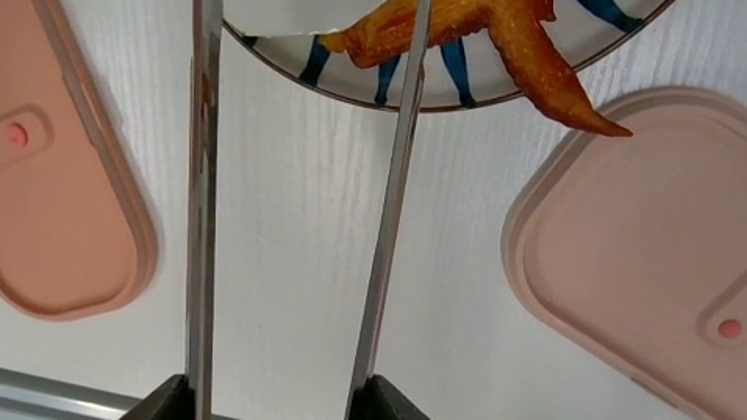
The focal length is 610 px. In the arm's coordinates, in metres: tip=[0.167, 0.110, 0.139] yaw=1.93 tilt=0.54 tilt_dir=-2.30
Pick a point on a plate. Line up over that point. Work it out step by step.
Plate: at (605, 2)
Spot straight below the gripper: (361, 228)
Error right in the picture ≈ 0.079 m
Error up in the picture ≈ 0.089 m
Picture right, in the arm's axes = (cos(yaw), sin(yaw)) = (cos(1.93), sin(1.93)) = (-0.352, 0.936)
Picture up, in the arm's axes = (-sin(yaw), cos(yaw)) = (-0.936, -0.352)
Move = error right × picture right + error up × picture up = 0.079 × (-0.352, 0.936) + 0.089 × (-0.936, -0.352) = (-0.111, 0.043) m
Goal = tip + move = (0.167, 0.110) + (-0.111, 0.043) = (0.056, 0.153) m
Distance to move = √((-0.111)² + 0.043²) = 0.119 m
Lined up to begin with (within 0.02 m)? 0.119 ≥ 0.02, so no
